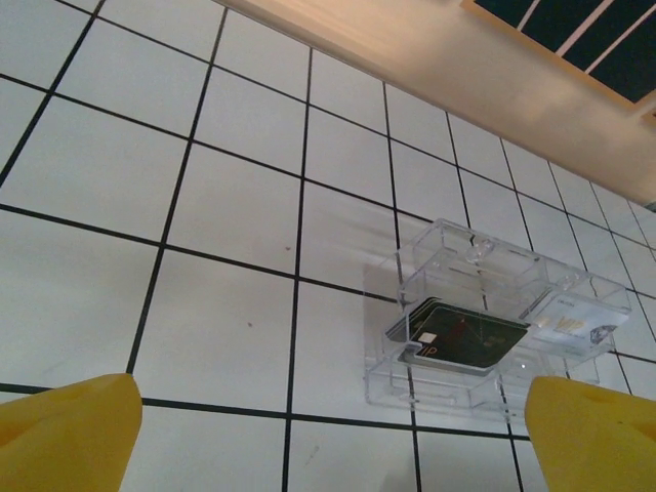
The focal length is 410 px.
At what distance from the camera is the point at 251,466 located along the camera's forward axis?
236mm

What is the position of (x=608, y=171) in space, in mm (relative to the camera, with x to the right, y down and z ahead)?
(478, -130, 680)

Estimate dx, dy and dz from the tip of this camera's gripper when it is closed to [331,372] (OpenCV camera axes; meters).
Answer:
(0.002, 0.054, 0.194)

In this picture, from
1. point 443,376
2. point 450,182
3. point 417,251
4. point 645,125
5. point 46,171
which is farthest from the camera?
point 645,125

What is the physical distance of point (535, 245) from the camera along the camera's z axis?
0.49 metres

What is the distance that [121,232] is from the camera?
0.870 feet

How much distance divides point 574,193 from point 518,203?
0.16 metres

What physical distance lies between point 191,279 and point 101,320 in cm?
5.9

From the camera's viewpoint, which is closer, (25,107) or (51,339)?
(51,339)

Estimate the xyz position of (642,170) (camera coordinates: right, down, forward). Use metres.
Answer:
(0.538, -0.132, 0.682)

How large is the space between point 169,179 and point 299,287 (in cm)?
12.6

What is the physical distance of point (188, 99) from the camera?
0.34 m

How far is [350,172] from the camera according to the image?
396mm

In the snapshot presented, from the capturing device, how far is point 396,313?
340 millimetres

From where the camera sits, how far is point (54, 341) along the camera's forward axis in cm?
22.0

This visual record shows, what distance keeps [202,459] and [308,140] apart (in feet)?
0.92

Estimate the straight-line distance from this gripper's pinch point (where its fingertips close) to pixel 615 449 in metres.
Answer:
0.05

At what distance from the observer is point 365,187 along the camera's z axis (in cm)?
39.7

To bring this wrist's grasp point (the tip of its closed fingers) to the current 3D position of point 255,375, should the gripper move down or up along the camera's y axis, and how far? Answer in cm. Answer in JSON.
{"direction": "down", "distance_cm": 4.8}

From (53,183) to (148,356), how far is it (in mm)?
129

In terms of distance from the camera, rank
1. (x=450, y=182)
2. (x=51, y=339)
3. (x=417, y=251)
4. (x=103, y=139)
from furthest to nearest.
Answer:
(x=450, y=182)
(x=417, y=251)
(x=103, y=139)
(x=51, y=339)

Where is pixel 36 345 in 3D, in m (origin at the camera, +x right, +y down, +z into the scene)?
(-0.156, 0.052, 0.216)

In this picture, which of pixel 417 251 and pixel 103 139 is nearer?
pixel 103 139

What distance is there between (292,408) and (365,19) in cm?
43.5

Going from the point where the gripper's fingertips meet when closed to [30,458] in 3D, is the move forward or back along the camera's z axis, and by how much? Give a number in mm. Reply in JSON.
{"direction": "back", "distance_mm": 32}

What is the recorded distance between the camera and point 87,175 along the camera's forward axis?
0.894 ft

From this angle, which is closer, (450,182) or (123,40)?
(123,40)
